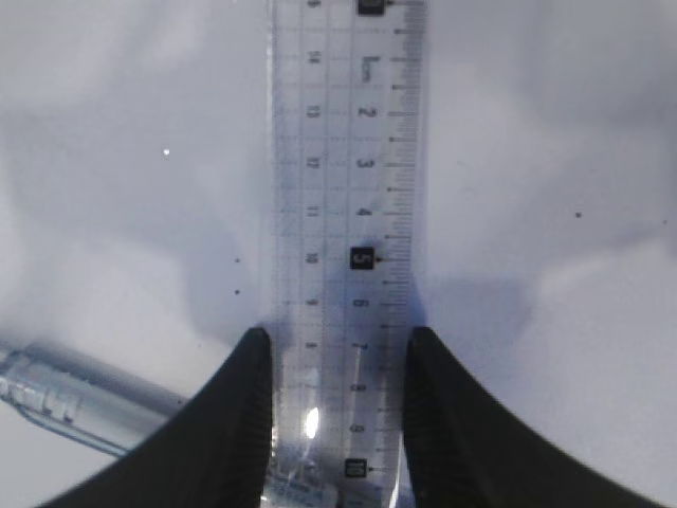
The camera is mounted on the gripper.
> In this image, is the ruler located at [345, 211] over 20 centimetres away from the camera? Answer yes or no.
No.
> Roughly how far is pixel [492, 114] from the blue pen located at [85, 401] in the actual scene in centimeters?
Just about 10.5 centimetres.
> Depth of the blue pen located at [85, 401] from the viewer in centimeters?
11.5 centimetres, roughly.
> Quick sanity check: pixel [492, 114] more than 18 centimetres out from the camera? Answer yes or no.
No.
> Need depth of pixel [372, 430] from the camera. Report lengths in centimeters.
It's about 11.7 centimetres away.
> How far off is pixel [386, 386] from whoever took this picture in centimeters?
Maybe 11.5 centimetres.
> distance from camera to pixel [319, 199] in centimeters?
Roughly 10.1 centimetres from the viewpoint.
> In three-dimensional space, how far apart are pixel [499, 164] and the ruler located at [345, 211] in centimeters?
Looks like 3.2 centimetres.
